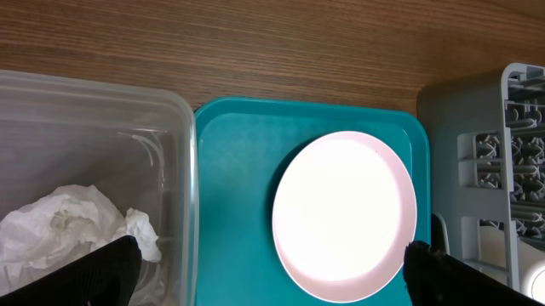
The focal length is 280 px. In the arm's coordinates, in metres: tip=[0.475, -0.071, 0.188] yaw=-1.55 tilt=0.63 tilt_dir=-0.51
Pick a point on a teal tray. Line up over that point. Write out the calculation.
Teal tray: at (254, 131)
Spot straight below the gripper: (205, 200)
Gap right in the image ≈ 0.049 m
Gap up in the image ≈ 0.073 m
Image right, in the arm's axes = (cos(yaw), sin(yaw)) = (cos(-1.55), sin(-1.55)) = (0.021, -1.000)
Image up, in the arm's axes = (-sin(yaw), cos(yaw)) = (1.000, 0.021)
Move = gap right · image right + gap up · image up = 0.049 · (0.021, -1.000) + 0.073 · (1.000, 0.021) = (0.074, -0.047) m
Target = tip + move = (0.475, -0.071) + (0.074, -0.047) = (0.549, -0.118) m
Distance to move = √(0.074² + (-0.047)²) = 0.088 m
Already lined up (within 0.02 m)? 0.088 ≥ 0.02, so no
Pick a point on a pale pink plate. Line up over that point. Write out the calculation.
Pale pink plate: at (345, 208)
Spot straight below the gripper: (205, 200)
Gap right in the image ≈ 0.160 m
Gap up in the image ≈ -0.012 m
Image right, in the arm's axes = (cos(yaw), sin(yaw)) = (cos(-1.55), sin(-1.55)) = (0.021, -1.000)
Image up, in the arm's axes = (-sin(yaw), cos(yaw)) = (1.000, 0.021)
Move = gap right · image right + gap up · image up = 0.160 · (0.021, -1.000) + (-0.012) · (1.000, 0.021) = (-0.009, -0.160) m
Target = tip + move = (0.475, -0.071) + (-0.009, -0.160) = (0.466, -0.231) m
Distance to move = √((-0.009)² + (-0.160)²) = 0.160 m
Already lined up (within 0.02 m)? 0.160 ≥ 0.02, so no
